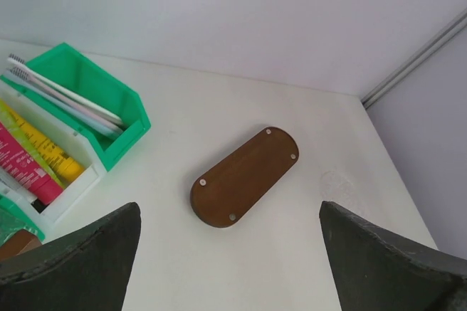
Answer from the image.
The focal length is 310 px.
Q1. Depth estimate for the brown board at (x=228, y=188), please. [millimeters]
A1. Estimated at 547 millimeters.

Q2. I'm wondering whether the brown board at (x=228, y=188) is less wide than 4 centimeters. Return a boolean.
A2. false

